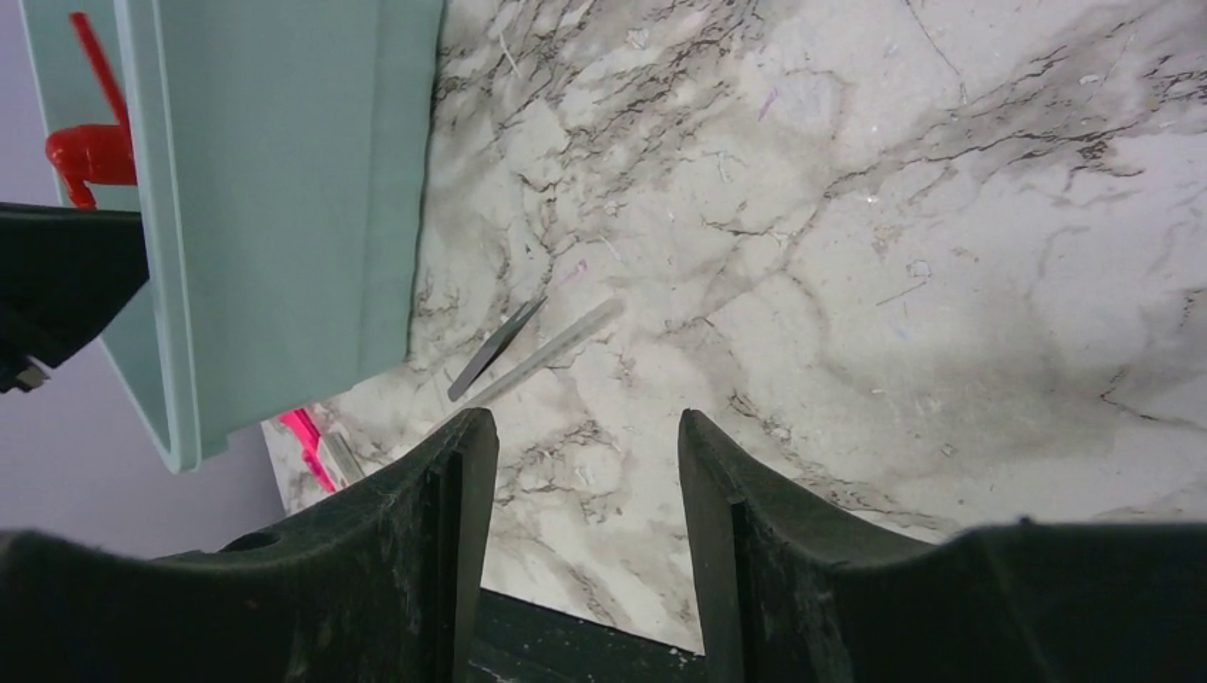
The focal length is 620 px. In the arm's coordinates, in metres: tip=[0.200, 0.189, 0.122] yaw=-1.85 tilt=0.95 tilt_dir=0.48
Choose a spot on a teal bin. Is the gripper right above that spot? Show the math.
Teal bin: pixel (278, 86)
Going straight down, the gripper lands at: (801, 344)
Error right in the image ≈ -0.196 m
Error up in the image ≈ 0.101 m
Image right, in the arm's axes = (cos(yaw), sin(yaw)) = (cos(-1.85), sin(-1.85)) = (-0.276, -0.961)
Image up, in the arm's axes = (-sin(yaw), cos(yaw)) = (0.961, -0.276)
Move = error right * image right + error up * image up = -0.196 * (-0.276, -0.961) + 0.101 * (0.961, -0.276) = (0.151, 0.160) m
Target = tip + move = (0.200, 0.189) + (0.151, 0.160) = (0.351, 0.349) m
Length of the move = sqrt(0.151^2 + 0.160^2) = 0.220 m
Lined up (within 0.02 m)? 0.220 >= 0.02, so no
